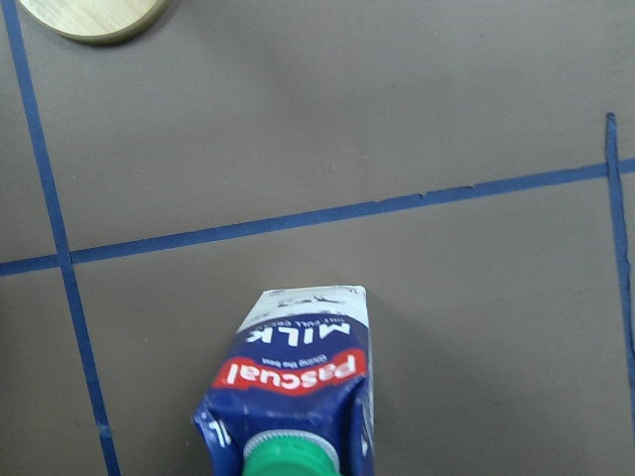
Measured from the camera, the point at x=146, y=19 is 31.4 cm away.
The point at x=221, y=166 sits 32.8 cm from the camera.
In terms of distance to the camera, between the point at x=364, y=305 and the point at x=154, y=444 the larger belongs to the point at x=154, y=444.
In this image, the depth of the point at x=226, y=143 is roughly 32.7 cm.
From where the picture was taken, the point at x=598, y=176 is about 32.2 cm away.
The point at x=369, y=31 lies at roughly 31.6 cm from the camera.
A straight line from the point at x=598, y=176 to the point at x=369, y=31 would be 18.9 cm long.
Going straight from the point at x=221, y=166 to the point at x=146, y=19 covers 11.0 cm.
